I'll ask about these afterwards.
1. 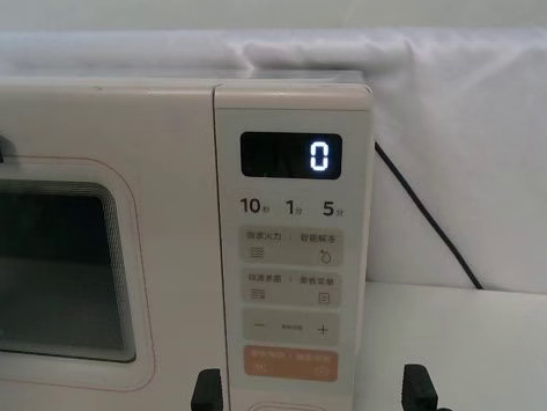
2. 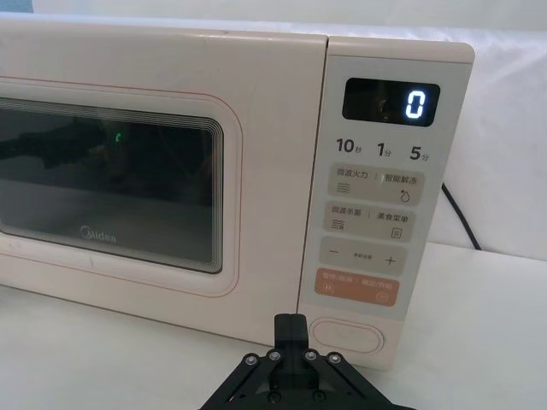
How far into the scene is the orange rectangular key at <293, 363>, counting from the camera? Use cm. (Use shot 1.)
About 27.1 cm.

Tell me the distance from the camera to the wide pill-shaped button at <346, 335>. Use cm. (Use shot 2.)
Roughly 25.7 cm.

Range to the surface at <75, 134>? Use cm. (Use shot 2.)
Somewhere near 24.9 cm.

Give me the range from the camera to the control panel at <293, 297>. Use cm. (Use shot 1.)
About 25.7 cm from the camera.

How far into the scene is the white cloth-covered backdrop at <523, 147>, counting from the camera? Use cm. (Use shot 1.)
Somewhere near 47.2 cm.

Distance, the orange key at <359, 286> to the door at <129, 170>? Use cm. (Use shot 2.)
That's roughly 18.9 cm.

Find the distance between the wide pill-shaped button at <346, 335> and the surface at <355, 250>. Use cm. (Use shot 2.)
7.4 cm or so.

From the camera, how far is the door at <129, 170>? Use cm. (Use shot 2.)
Around 25.3 cm.

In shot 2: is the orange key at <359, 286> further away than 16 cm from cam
Yep.

